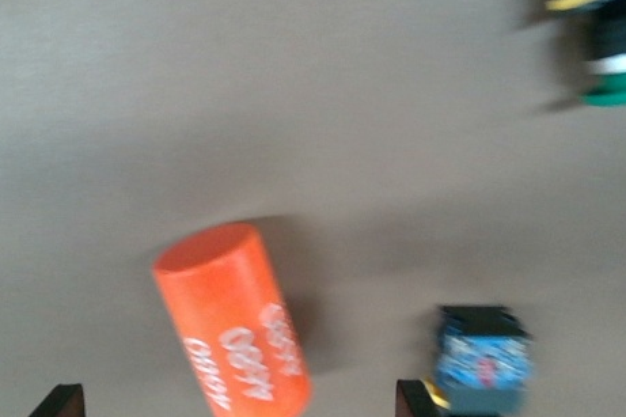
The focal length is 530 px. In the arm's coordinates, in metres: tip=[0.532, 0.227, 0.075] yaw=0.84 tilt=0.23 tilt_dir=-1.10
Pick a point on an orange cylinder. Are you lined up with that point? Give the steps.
Orange cylinder: pixel (232, 329)
Where the gripper would land: (262, 310)
Error right in the image ≈ -0.011 m
Error up in the image ≈ -0.006 m
Image right, in the arm's axes = (cos(yaw), sin(yaw)) = (cos(0.84), sin(0.84)) = (0.667, 0.745)
Image up, in the arm's axes = (-sin(yaw), cos(yaw)) = (-0.745, 0.667)
Move = error right × image right + error up × image up = -0.011 × (0.667, 0.745) + (-0.006) × (-0.745, 0.667) = (-0.003, -0.012) m
Target = tip + move = (0.532, 0.227) + (-0.003, -0.012) = (0.529, 0.215) m
Distance to move = √((-0.003)² + (-0.012)²) = 0.012 m
Lined up (within 0.02 m)? 0.012 < 0.02, so yes
